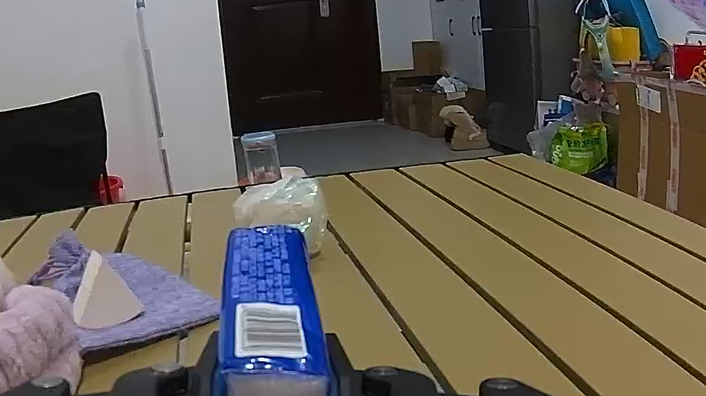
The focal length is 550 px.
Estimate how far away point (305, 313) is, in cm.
12.4
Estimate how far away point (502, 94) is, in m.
2.736
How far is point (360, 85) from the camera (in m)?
4.096
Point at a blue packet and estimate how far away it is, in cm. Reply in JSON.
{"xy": [269, 297], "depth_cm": 12.9}
